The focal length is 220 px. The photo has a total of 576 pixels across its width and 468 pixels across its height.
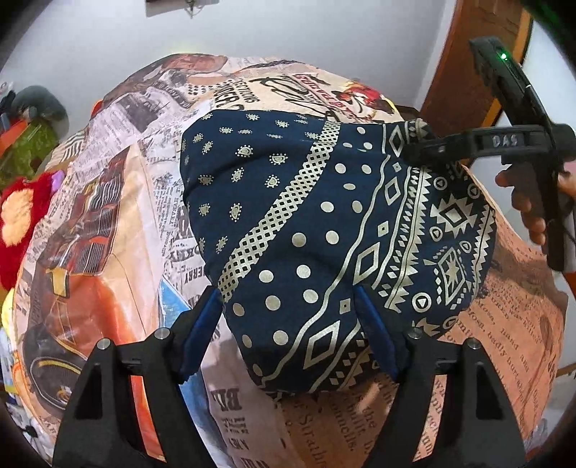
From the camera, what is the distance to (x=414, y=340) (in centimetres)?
6.5

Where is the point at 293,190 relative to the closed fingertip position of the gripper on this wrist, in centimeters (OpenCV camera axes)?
(0.3, -6.3, 1.7)

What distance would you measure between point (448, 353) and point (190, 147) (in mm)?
216

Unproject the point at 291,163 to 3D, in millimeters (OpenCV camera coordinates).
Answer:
(2, -51, 158)

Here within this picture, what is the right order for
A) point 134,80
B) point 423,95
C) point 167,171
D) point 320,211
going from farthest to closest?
1. point 423,95
2. point 134,80
3. point 167,171
4. point 320,211

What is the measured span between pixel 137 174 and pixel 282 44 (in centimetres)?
136.2

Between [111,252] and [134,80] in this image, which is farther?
[134,80]

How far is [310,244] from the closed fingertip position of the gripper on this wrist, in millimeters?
31

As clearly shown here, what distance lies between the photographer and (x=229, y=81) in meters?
0.46

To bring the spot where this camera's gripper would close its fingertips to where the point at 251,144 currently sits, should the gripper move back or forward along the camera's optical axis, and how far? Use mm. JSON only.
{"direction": "forward", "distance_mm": 24}

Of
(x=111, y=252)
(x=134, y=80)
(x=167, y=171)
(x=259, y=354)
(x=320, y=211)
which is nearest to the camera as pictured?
(x=259, y=354)

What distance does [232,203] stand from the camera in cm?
14.7

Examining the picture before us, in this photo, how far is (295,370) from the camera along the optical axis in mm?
107

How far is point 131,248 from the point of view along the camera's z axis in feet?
0.77

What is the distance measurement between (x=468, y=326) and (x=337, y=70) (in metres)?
1.77

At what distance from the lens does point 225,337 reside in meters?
0.16

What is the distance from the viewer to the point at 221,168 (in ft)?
0.51

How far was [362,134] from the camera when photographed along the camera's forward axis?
181 mm

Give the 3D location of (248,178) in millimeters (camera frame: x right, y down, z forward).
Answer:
(-28, -38, 151)

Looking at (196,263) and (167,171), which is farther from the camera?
(167,171)

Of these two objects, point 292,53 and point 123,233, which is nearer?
point 123,233

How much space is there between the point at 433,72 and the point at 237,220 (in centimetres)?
239.8

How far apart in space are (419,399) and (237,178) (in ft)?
0.52

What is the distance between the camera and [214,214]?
0.15m

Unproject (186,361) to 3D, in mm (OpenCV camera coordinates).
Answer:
(-36, 46, 63)

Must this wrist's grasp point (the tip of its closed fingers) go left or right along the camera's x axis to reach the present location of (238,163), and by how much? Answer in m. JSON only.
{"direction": "left", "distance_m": 0.037}

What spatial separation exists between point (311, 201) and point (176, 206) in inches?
8.30
